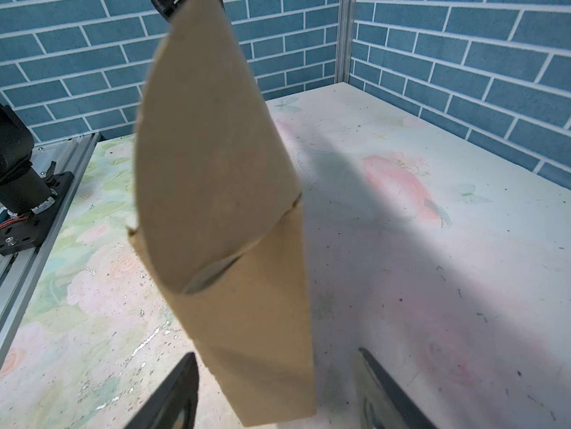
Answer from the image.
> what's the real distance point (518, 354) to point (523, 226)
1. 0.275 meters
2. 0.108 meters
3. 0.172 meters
3
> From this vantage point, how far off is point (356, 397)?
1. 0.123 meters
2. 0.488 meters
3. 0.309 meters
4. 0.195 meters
4
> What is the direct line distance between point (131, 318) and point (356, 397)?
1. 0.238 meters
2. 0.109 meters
1
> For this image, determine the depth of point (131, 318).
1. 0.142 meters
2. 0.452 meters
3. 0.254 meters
3
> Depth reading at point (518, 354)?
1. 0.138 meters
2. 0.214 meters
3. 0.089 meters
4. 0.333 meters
2
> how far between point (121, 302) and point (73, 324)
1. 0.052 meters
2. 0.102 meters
1
